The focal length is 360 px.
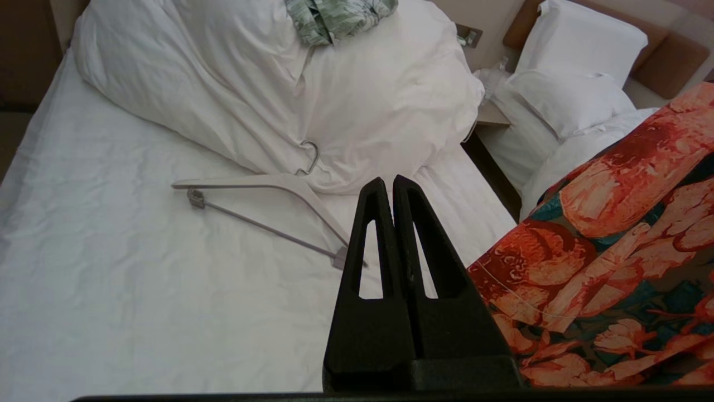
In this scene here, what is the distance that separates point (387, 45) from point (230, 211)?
1.732 ft

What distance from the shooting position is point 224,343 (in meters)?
0.58

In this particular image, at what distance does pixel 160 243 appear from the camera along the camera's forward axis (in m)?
0.67

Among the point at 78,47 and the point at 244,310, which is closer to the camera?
the point at 244,310

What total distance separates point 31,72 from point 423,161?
57.41 inches

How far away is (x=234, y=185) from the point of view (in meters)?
0.78

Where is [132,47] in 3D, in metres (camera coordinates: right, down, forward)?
(-0.501, -0.351, 0.796)

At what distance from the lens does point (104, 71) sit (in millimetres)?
820

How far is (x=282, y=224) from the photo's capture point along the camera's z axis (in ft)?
2.60

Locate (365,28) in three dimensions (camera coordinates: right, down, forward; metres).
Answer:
(0.018, -0.386, 0.785)

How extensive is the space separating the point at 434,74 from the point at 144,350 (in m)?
0.90

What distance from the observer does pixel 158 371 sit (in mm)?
525

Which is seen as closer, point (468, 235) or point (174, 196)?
point (174, 196)

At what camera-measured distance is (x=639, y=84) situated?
2.35 m

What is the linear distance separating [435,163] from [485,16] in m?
1.09

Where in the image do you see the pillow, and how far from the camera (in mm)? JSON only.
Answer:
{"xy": [251, 89], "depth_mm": 785}

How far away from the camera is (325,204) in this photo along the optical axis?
86.9cm
